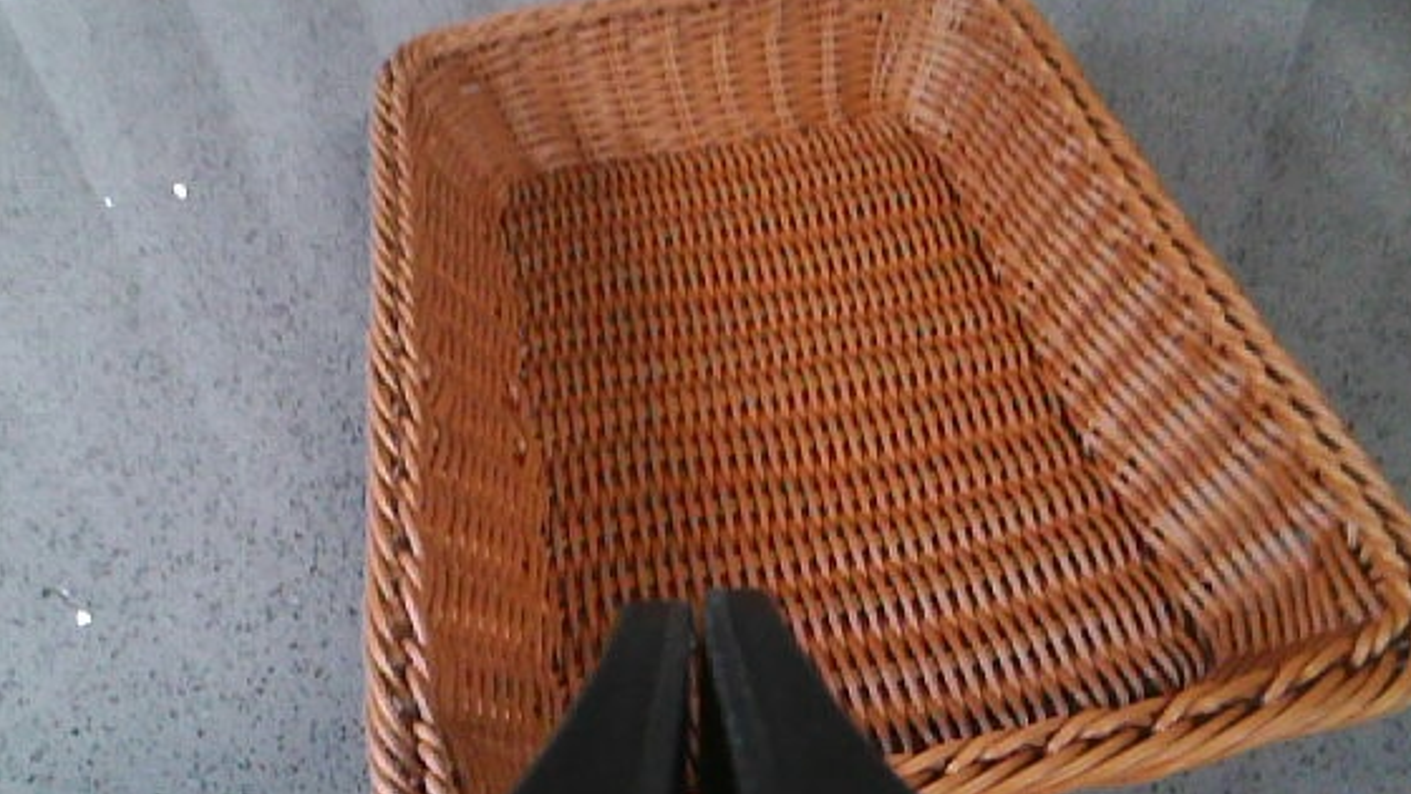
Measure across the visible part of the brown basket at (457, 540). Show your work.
Real span ≈ 24.0 cm
Edges: (371, 469), (1265, 332)
Span in pixels = √((1265 − 371)² + (469 − 332)²) = 904 px
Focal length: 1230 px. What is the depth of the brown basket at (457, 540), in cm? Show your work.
Distance from the camera = focal length × real span ÷ span in pixels = 1230 × 24.0 ÷ 904 = 32.7 cm
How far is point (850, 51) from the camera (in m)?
0.496
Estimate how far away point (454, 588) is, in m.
0.308
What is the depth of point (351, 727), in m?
0.341
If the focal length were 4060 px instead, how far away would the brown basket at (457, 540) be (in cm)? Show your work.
Distance from the camera = focal length × real span ÷ span in pixels = 4060 × 24.0 ÷ 904 = 107.8 cm
